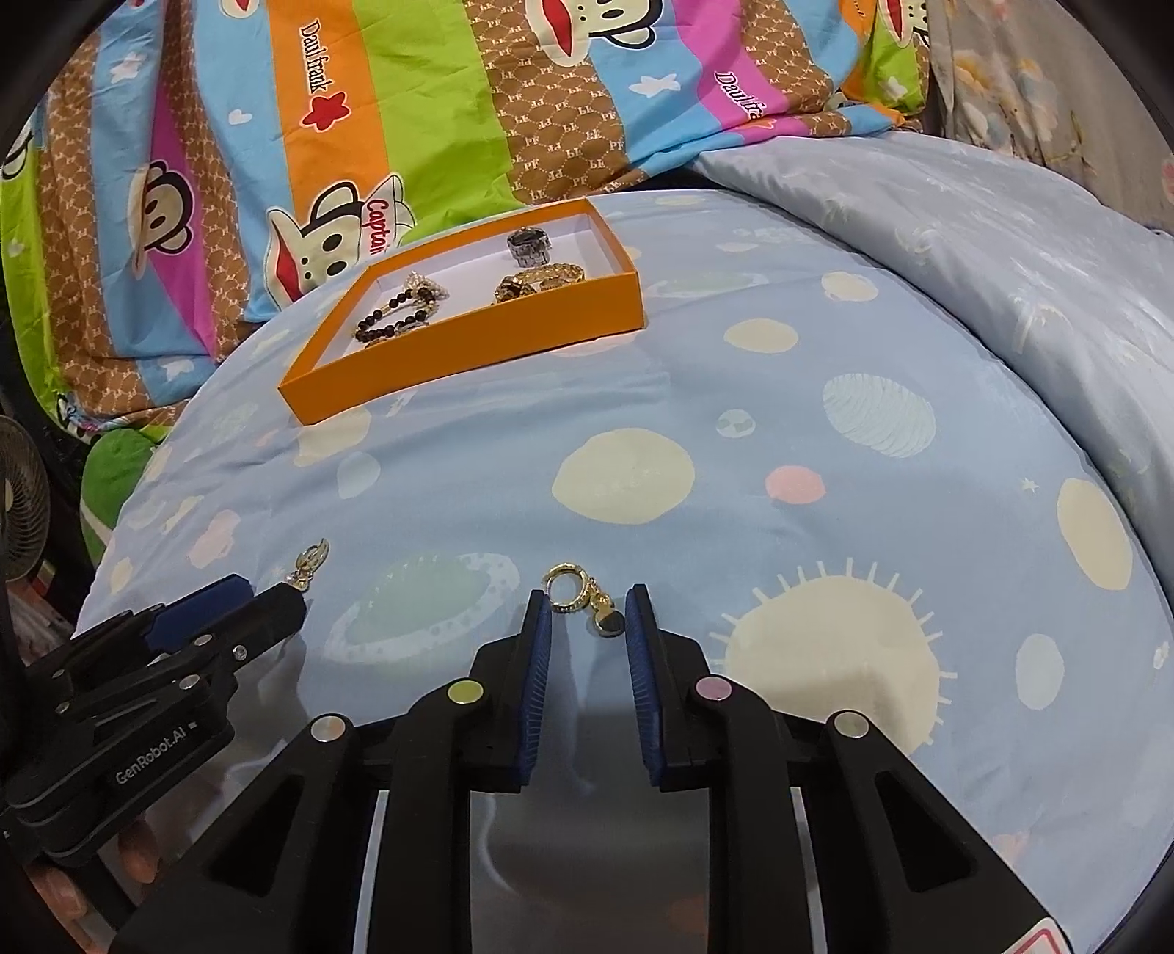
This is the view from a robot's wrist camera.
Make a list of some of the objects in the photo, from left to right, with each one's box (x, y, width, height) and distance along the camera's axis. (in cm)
- light blue quilt: [82, 192, 1092, 762], 14.0 cm
- orange box: [279, 200, 365, 225], 21.1 cm
- black bead bracelet: [354, 272, 94, 73], 30.2 cm
- gold bracelet: [495, 263, 91, 40], 27.4 cm

